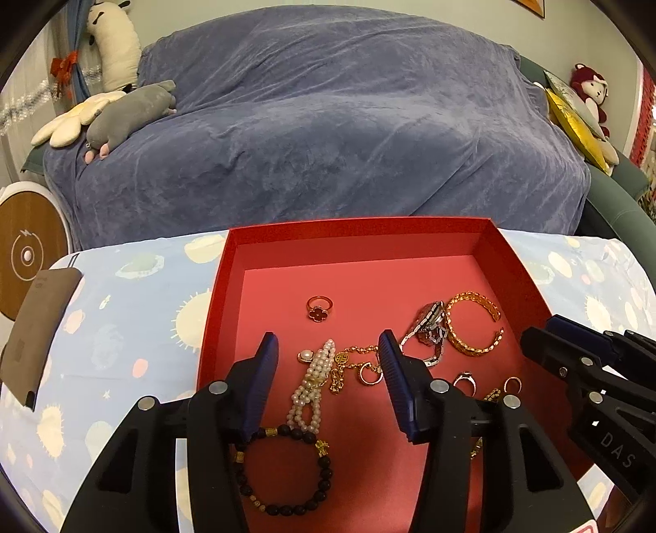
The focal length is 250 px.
distance from the surface at x=281, y=487 to the red box located at x=431, y=234 (cm)? Leave out the unit.
23.1
distance from the blue cover located at x=328, y=123 to the silver watch located at x=429, y=328 (cm)? Leave out the unit.
58.9
distance from the surface at x=377, y=439 to the surface at x=372, y=247 (cm)? Leave out the unit.
15.6
distance from the surface at x=278, y=157 to the surface at x=483, y=255 (cm)? Leave out the unit.
54.6
distance from the surface at x=478, y=471 to the surface at x=308, y=315 (cm)? Leave out the unit.
17.8
Give me the depth of the blue cover located at x=328, y=123. Answer in cm. Leave out the unit.
56.9
For this image, determine the depth of the red box located at x=431, y=234. Answer in cm. Leave out the unit.
21.6
